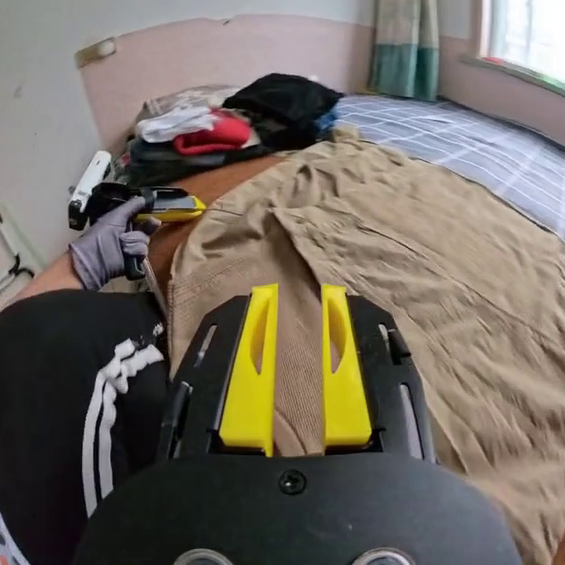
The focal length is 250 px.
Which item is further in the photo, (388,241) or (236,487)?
(388,241)

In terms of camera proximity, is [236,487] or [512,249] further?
[512,249]

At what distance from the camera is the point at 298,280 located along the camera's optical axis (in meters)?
0.40

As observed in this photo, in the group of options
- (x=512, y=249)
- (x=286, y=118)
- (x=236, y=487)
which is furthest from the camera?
(x=286, y=118)

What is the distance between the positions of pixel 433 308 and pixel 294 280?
0.747 feet

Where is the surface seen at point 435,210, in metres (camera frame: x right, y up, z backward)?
(0.358, 0.175, -0.510)

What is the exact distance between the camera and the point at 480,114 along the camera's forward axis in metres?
1.41

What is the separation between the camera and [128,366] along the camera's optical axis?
26.8 centimetres

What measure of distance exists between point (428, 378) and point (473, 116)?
218.7cm

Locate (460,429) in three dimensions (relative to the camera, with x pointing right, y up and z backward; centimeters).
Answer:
(21.2, -17.8, -22.1)

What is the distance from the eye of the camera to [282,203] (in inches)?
21.37

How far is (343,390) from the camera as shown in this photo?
0.227 feet

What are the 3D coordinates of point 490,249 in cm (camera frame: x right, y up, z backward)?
(43.9, 7.7, -41.4)

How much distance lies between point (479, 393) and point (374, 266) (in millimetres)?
261

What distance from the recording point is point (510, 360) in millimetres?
260

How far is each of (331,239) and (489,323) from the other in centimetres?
32.0

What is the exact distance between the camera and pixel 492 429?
0.684 ft

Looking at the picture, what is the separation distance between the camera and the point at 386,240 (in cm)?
45.3

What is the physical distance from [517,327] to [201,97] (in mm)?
1470

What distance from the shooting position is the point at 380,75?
1780 millimetres

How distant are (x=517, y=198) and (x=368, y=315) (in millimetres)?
921

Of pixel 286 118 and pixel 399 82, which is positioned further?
pixel 399 82

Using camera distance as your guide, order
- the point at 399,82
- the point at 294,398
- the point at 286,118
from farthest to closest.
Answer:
the point at 399,82 > the point at 286,118 > the point at 294,398
